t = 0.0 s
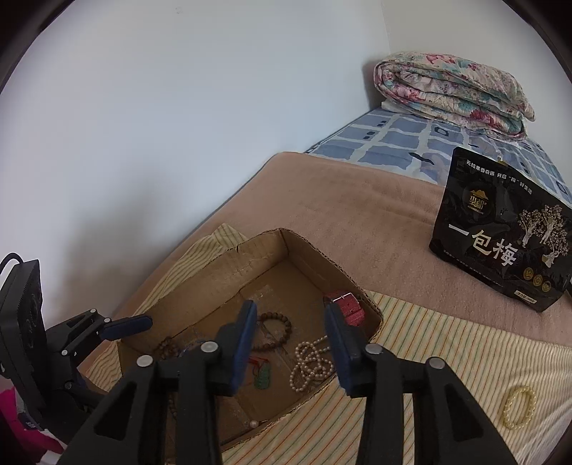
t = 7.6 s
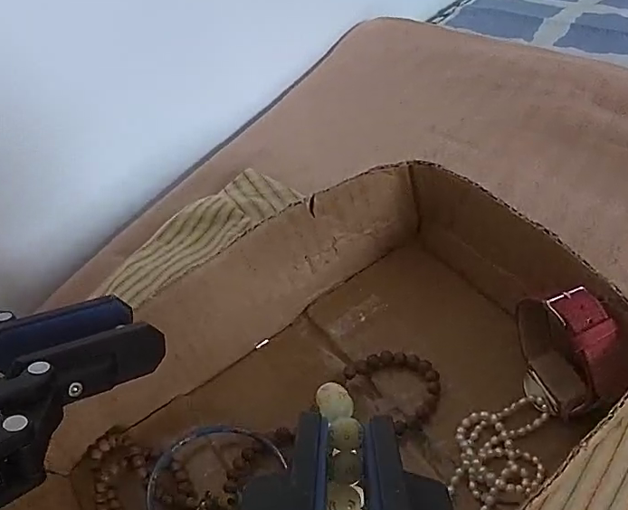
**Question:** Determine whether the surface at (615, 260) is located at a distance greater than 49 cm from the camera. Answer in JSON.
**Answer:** {"value": false}

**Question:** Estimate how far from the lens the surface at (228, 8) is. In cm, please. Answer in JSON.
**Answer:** {"value_cm": 44.2}

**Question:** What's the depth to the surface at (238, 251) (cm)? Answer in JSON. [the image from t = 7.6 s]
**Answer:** {"value_cm": 27.3}

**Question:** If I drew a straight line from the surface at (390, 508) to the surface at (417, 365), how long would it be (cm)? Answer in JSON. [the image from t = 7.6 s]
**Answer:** {"value_cm": 17.9}

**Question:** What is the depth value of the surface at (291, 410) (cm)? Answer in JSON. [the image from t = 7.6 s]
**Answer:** {"value_cm": 26.5}

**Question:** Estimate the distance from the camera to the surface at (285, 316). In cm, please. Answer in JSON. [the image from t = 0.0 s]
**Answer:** {"value_cm": 24.4}

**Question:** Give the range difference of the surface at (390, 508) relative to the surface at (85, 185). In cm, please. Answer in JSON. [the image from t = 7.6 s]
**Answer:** {"value_cm": -32.3}

